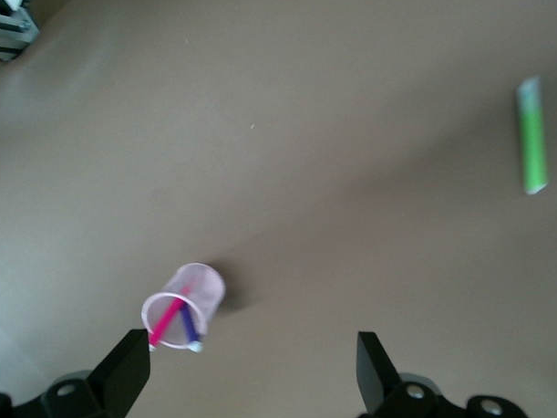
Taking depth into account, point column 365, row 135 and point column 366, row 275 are 20.3 cm apart.
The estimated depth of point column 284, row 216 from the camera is 51.2 cm.
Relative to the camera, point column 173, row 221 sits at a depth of 54.7 cm.
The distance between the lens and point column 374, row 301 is 53.1 cm.
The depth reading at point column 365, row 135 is 45.7 cm.
